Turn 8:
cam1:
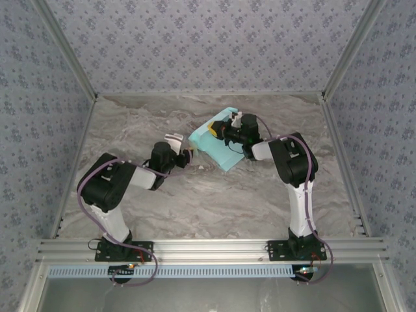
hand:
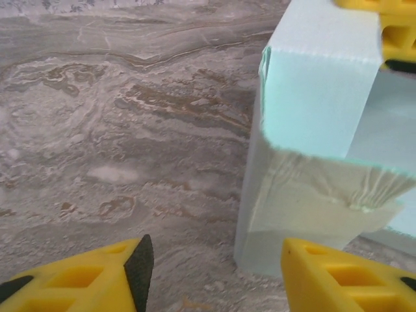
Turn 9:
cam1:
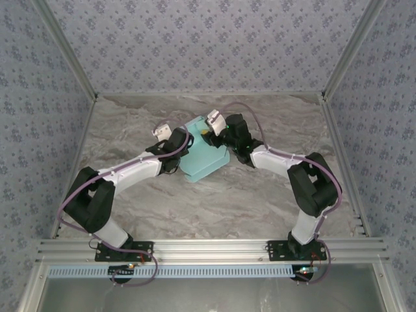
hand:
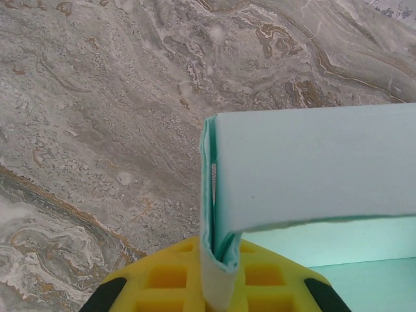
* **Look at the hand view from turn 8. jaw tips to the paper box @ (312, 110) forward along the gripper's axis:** 1 inch
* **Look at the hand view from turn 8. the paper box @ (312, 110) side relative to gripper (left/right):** right
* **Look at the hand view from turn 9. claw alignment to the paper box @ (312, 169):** right: 1 inch, then up: 2 inches
